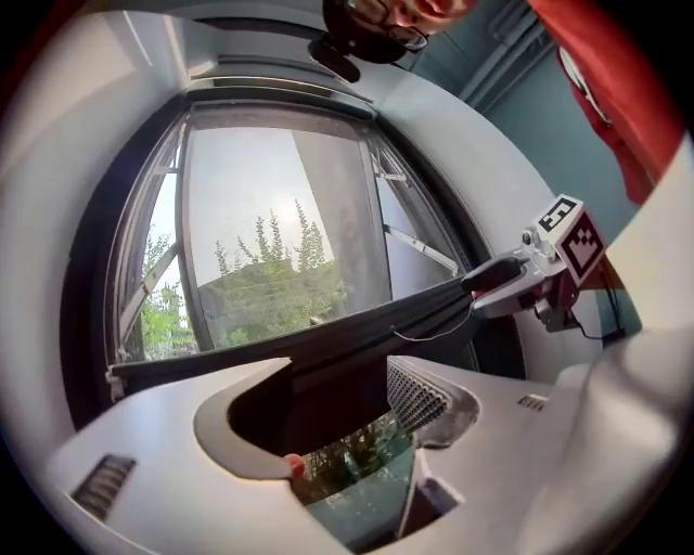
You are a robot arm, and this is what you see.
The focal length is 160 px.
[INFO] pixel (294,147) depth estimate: 478mm.
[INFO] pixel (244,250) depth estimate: 432mm.
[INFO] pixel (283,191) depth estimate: 478mm.
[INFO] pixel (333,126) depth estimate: 488mm.
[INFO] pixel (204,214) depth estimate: 364mm.
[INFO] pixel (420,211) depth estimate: 486mm.
